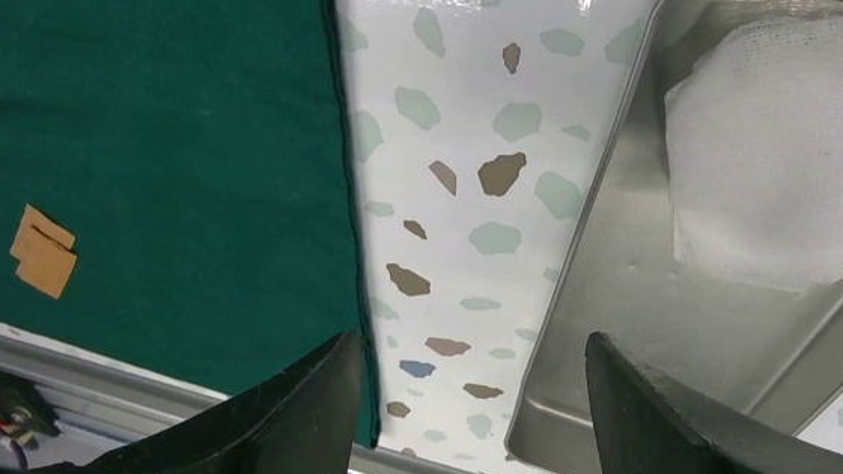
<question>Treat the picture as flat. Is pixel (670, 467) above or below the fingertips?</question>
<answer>Below.</answer>
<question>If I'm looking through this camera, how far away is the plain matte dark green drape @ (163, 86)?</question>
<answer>8.0 inches.</answer>
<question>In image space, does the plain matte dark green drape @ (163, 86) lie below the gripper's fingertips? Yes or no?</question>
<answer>No.</answer>
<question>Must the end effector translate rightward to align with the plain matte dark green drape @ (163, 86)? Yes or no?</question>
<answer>no</answer>
